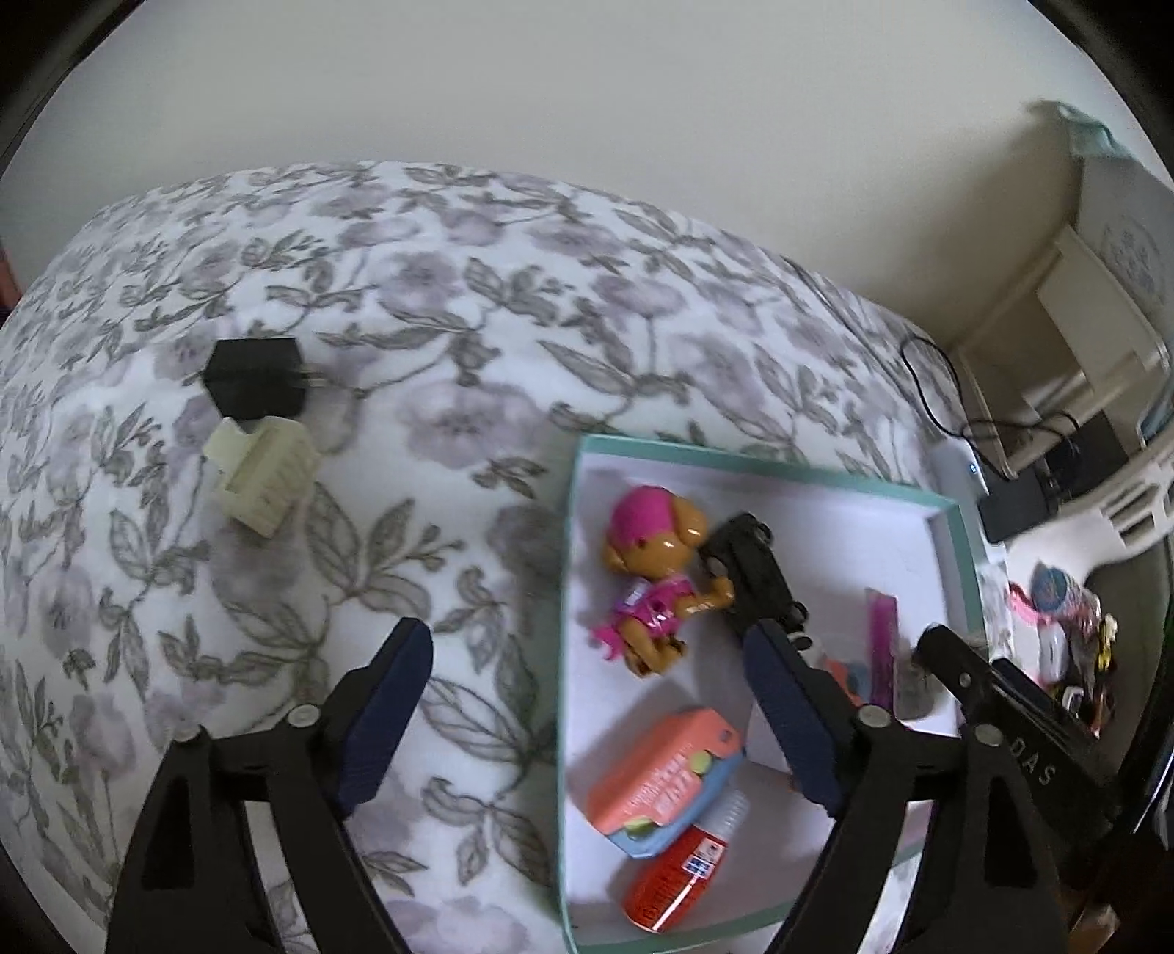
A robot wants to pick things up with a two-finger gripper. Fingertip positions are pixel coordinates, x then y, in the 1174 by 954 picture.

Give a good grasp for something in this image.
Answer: [[216, 519], [324, 431]]

